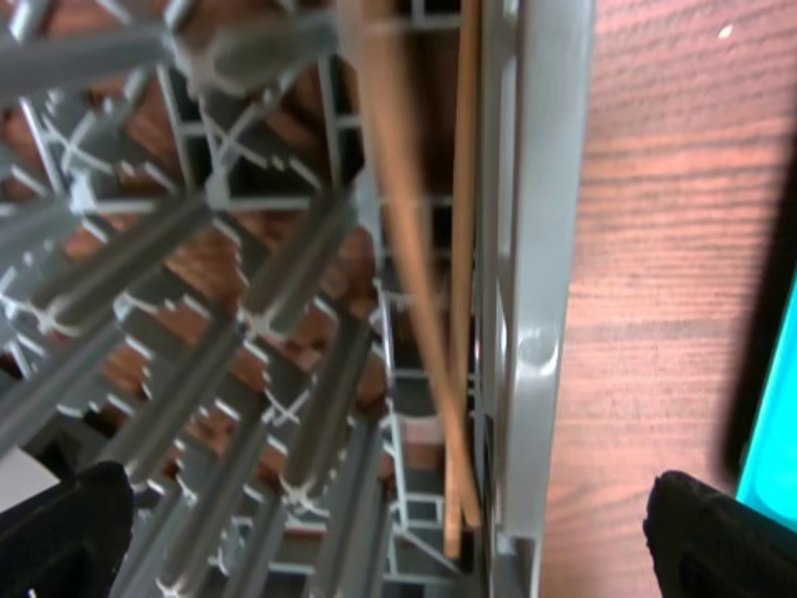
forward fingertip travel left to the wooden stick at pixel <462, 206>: 9.5 centimetres.
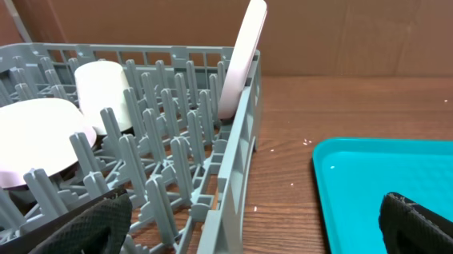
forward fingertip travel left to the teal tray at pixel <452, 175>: 19.4 centimetres.
